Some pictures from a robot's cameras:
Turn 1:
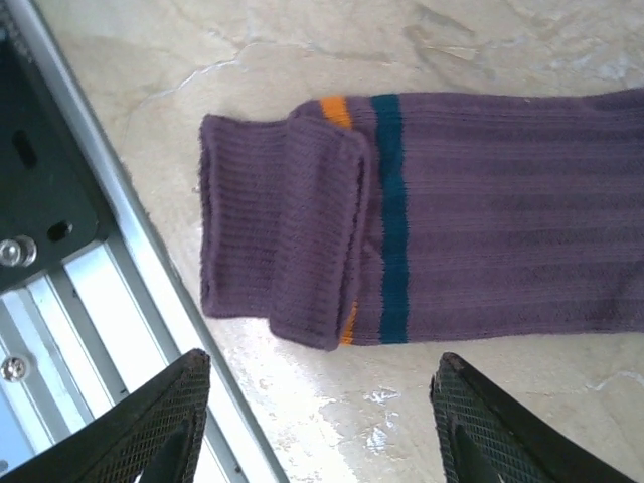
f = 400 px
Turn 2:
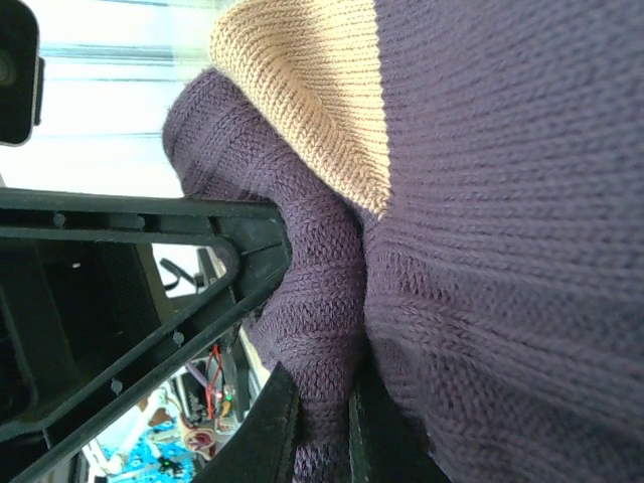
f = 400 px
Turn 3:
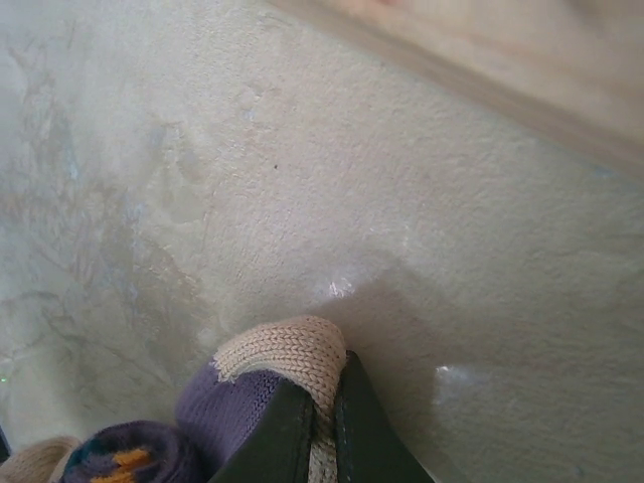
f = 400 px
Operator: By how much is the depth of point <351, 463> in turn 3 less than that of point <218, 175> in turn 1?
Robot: 8.9 cm
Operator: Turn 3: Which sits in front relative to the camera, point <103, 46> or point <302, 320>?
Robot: point <302, 320>
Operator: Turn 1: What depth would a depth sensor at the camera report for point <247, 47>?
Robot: approx. 15.7 cm
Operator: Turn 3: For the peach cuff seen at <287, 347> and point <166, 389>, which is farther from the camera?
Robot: point <166, 389>
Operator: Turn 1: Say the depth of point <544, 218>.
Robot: approx. 14.1 cm
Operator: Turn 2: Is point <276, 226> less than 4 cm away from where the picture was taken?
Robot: no
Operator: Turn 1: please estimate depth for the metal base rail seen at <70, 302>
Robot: approx. 16.8 cm
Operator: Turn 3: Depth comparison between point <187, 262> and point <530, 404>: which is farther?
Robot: point <187, 262>
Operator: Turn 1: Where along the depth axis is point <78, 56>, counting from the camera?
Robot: approx. 16.3 cm
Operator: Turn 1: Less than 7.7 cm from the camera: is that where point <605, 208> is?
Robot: no
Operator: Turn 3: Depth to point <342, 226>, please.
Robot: approx. 9.5 cm
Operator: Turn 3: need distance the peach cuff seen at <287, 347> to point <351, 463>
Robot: approx. 2.7 cm
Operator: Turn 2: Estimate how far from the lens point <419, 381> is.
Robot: approx. 7.0 cm
